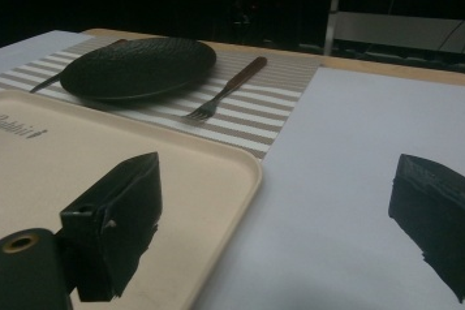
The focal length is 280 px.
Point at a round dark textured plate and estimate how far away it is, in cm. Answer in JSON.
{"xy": [133, 69], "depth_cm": 41.3}
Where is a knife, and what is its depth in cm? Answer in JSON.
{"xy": [41, 85], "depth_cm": 40.0}
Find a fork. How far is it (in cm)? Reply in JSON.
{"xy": [203, 112], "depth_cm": 32.7}
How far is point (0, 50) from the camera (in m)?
0.524
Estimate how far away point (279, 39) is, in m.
1.901
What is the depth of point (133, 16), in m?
1.514
